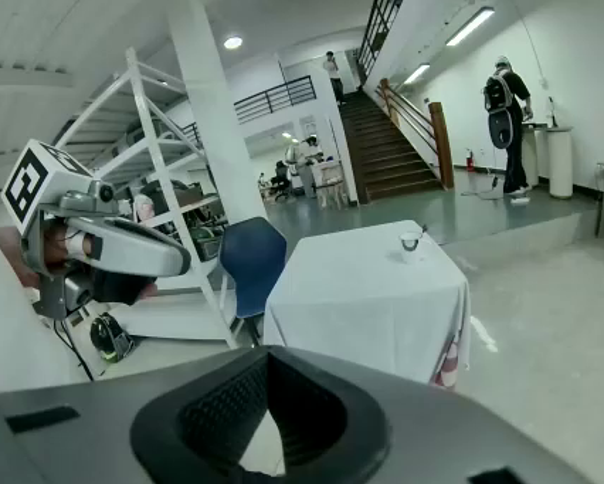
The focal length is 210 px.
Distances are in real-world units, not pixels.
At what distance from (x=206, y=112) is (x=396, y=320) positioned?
1.61 meters

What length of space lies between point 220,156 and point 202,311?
124.8 cm

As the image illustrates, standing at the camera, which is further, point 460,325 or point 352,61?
point 352,61

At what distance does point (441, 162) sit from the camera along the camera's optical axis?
2.96 metres

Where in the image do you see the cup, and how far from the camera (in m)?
[410,240], 0.698 m

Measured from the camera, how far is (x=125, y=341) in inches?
59.10

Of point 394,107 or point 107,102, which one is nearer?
point 107,102

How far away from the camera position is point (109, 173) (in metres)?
1.08

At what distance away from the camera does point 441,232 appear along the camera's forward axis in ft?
5.89

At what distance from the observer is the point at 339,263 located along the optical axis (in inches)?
35.11

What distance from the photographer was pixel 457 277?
606 millimetres

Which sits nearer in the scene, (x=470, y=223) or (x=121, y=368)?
(x=121, y=368)

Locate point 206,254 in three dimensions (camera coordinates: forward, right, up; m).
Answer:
(1.441, -0.686, -0.092)

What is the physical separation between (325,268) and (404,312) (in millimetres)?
355

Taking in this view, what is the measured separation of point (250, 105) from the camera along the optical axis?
6647mm

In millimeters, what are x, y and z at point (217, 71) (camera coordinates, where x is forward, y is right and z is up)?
(1282, -597, 1286)

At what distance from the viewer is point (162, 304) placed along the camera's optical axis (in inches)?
71.66

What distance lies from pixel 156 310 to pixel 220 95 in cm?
196.7
